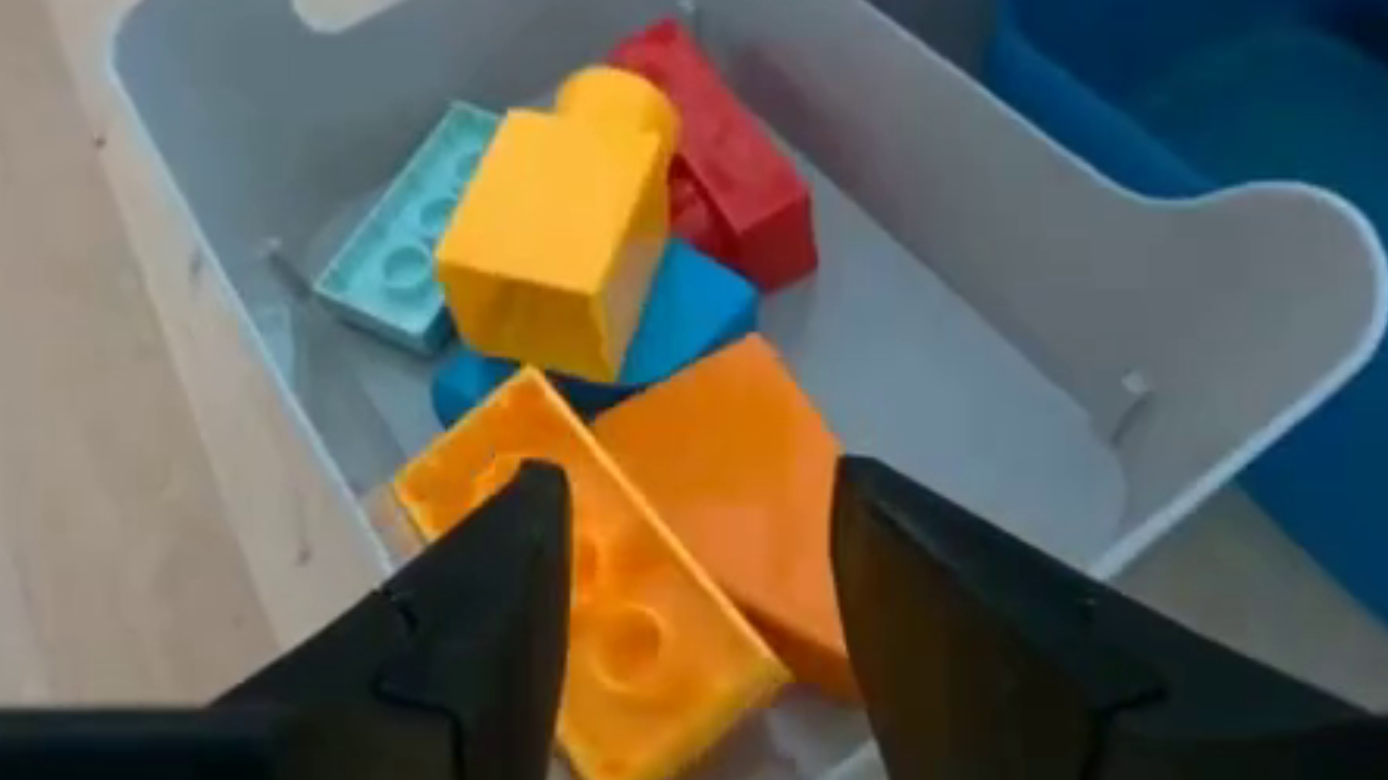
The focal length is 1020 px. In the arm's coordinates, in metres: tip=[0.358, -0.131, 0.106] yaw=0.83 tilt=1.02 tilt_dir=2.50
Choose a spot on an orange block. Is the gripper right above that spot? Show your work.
Orange block: at (740, 524)
Spot straight below the gripper: (727, 664)
Offset right in the image: about 0.003 m
Offset up in the image: about 0.027 m
Image right, in the arm's axes = (cos(yaw), sin(yaw)) = (cos(0.83), sin(0.83)) = (0.675, 0.738)
Image up, in the arm's axes = (-sin(yaw), cos(yaw)) = (-0.738, 0.675)
Move = offset right * image right + offset up * image up = 0.003 * (0.675, 0.738) + 0.027 * (-0.738, 0.675) = (-0.018, 0.020) m
Target = tip + move = (0.358, -0.131) + (-0.018, 0.020) = (0.340, -0.111) m
Distance to move = sqrt((-0.018)^2 + 0.020^2) = 0.027 m
Lined up (within 0.02 m)? 0.027 >= 0.02, so no
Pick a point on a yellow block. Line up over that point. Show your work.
Yellow block: at (553, 230)
Spot straight below the gripper: (727, 664)
Offset right in the image: about -0.024 m
Offset up in the image: about 0.068 m
Image right, in the arm's axes = (cos(yaw), sin(yaw)) = (cos(0.83), sin(0.83)) = (0.675, 0.738)
Image up, in the arm's axes = (-sin(yaw), cos(yaw)) = (-0.738, 0.675)
Move = offset right * image right + offset up * image up = -0.024 * (0.675, 0.738) + 0.068 * (-0.738, 0.675) = (-0.066, 0.028) m
Target = tip + move = (0.358, -0.131) + (-0.066, 0.028) = (0.292, -0.103) m
Distance to move = sqrt((-0.066)^2 + 0.028^2) = 0.072 m
Lined up before the move (within 0.02 m)? 0.072 >= 0.02, so no
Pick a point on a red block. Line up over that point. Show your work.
Red block: at (725, 167)
Spot straight below the gripper: (727, 664)
Offset right in the image: about 0.007 m
Offset up in the image: about 0.108 m
Image right, in the arm's axes = (cos(yaw), sin(yaw)) = (cos(0.83), sin(0.83)) = (0.675, 0.738)
Image up, in the arm's axes = (-sin(yaw), cos(yaw)) = (-0.738, 0.675)
Move = offset right * image right + offset up * image up = 0.007 * (0.675, 0.738) + 0.108 * (-0.738, 0.675) = (-0.075, 0.078) m
Target = tip + move = (0.358, -0.131) + (-0.075, 0.078) = (0.283, -0.053) m
Distance to move = sqrt((-0.075)^2 + 0.078^2) = 0.108 m
Lined up before the move (within 0.02 m)? 0.108 >= 0.02, so no
